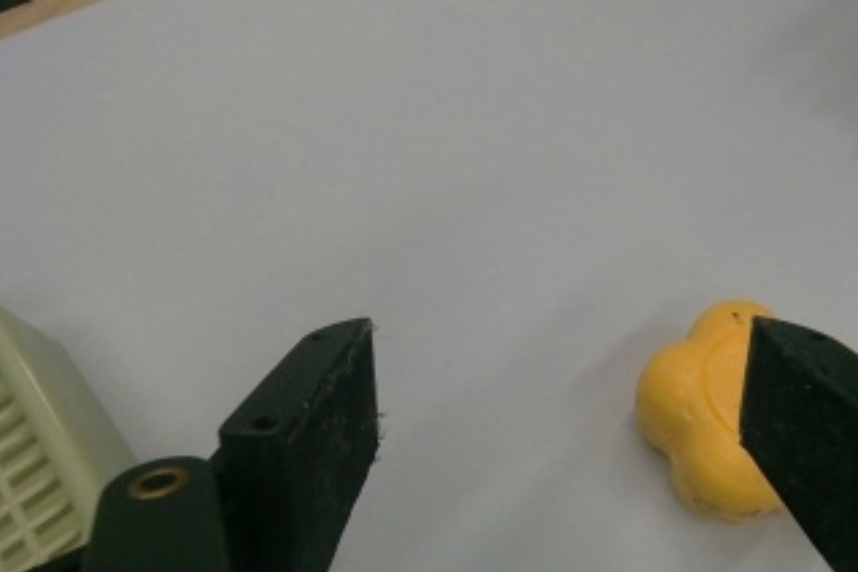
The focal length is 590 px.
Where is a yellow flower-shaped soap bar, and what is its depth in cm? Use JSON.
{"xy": [692, 384], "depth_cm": 16.0}
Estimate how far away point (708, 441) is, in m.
0.15
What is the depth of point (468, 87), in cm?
28.1
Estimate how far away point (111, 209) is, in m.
0.24
